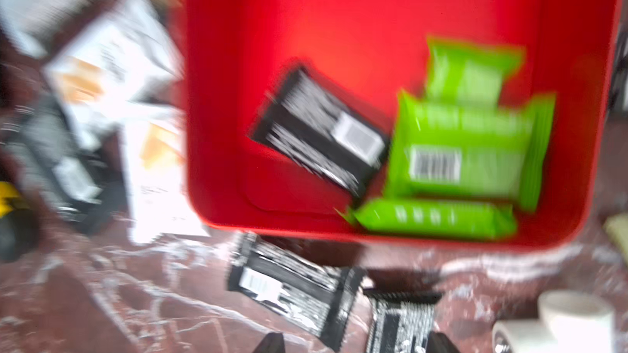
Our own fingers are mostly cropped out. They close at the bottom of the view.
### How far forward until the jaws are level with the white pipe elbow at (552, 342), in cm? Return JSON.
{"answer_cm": 3.7}

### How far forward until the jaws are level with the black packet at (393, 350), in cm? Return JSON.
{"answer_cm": 5.1}

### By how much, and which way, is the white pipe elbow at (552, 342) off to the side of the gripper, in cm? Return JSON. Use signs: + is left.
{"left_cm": -11.3}

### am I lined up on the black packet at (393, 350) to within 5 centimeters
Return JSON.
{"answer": false}

